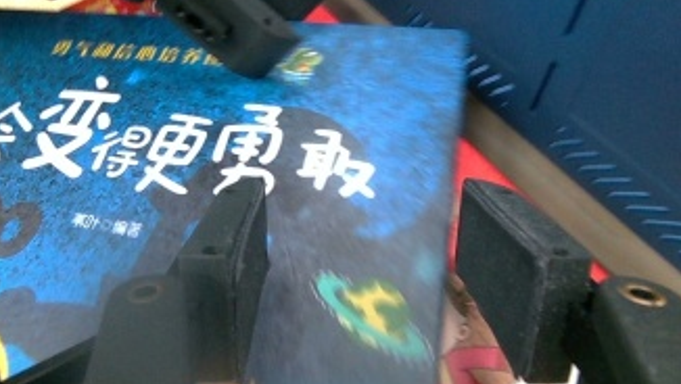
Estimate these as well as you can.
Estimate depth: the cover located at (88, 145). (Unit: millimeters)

130 mm

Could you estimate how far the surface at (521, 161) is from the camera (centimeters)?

17.5 cm

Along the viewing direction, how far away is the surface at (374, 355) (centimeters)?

8.6 cm

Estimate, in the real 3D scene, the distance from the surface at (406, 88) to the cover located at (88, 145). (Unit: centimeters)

9.5 cm

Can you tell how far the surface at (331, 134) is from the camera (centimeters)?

12.3 cm

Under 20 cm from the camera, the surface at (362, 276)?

yes

